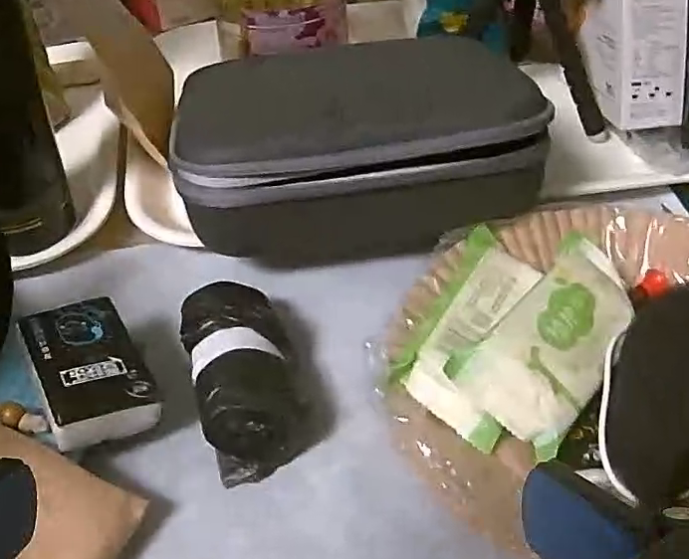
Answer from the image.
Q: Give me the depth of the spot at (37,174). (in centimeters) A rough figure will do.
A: 41 cm
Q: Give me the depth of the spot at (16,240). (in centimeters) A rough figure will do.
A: 42 cm
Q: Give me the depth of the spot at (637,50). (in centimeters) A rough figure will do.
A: 45 cm
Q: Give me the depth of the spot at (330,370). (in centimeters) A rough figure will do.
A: 36 cm
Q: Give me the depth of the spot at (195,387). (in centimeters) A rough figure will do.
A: 33 cm
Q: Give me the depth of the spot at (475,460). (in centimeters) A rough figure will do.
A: 32 cm
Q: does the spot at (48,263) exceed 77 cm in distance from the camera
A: no
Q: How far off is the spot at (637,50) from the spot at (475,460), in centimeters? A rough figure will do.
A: 30 cm
